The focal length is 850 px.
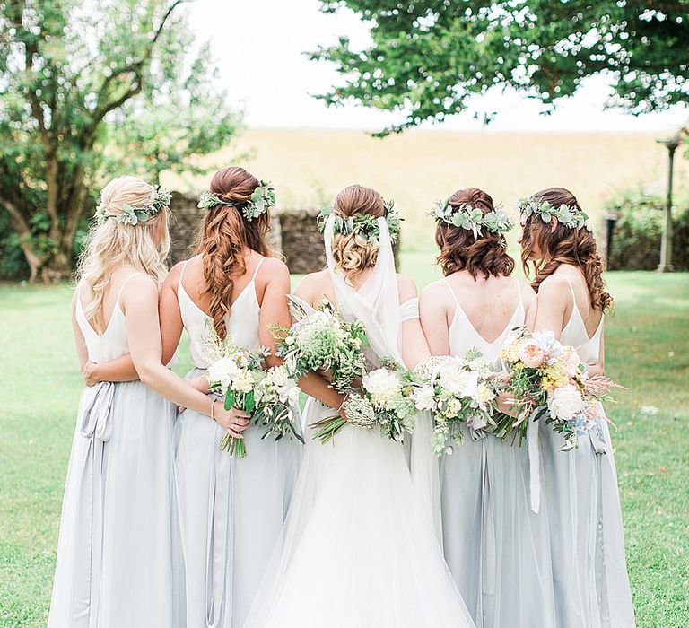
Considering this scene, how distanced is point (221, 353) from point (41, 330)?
40.9ft

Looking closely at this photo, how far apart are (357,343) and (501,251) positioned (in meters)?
0.83

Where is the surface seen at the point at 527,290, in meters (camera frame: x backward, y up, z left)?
(-3.95, 0.11, -0.86)

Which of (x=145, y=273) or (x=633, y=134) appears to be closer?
(x=145, y=273)

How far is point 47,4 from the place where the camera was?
19891 millimetres

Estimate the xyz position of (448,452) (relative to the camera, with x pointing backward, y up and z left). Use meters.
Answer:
(-3.68, -0.60, -0.45)

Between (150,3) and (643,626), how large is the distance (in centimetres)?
2032

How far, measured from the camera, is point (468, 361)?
12.1 feet

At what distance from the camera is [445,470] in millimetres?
3920

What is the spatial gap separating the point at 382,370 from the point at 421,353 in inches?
10.2

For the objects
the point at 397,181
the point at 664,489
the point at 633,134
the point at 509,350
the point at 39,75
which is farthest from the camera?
the point at 633,134

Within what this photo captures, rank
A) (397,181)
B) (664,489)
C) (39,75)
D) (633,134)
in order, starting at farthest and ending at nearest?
(633,134), (397,181), (39,75), (664,489)

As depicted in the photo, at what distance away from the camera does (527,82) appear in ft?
34.7

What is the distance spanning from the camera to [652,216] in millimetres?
22359

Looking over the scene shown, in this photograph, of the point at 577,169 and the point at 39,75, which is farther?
the point at 577,169

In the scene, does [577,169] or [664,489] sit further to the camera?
[577,169]

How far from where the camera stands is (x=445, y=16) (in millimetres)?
11484

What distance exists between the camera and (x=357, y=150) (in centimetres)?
4619

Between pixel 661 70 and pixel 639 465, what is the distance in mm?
5301

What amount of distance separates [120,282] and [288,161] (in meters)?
40.0

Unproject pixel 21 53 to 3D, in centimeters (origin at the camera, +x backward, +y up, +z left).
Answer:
(-2059, 634, 785)

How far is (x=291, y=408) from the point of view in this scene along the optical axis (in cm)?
373

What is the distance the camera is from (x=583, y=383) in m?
3.52
